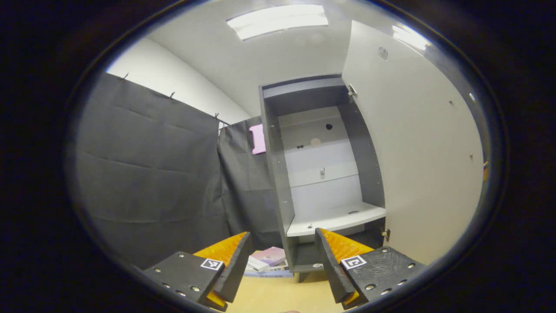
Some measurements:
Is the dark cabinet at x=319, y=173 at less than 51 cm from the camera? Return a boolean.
False

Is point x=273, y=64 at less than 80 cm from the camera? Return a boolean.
False

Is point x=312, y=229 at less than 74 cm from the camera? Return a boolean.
True

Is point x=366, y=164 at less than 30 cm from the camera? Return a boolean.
False

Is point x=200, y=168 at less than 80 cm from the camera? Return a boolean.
False

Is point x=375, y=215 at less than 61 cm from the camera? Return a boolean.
True

